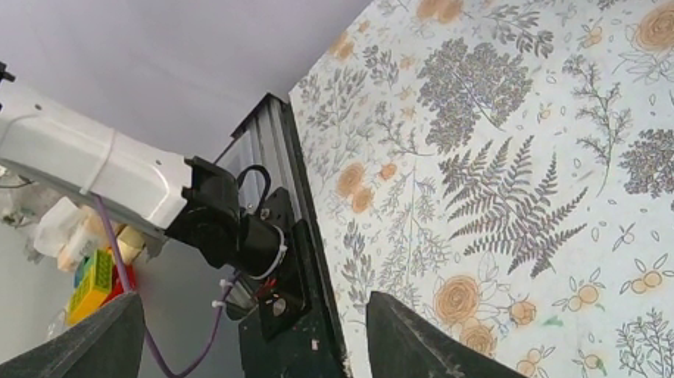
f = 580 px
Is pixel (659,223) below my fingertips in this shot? No.
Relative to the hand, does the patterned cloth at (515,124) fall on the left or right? Right.
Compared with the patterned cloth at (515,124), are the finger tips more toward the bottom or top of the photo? Bottom.
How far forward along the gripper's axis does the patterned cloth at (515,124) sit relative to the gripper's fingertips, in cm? 28.4 centimetres.
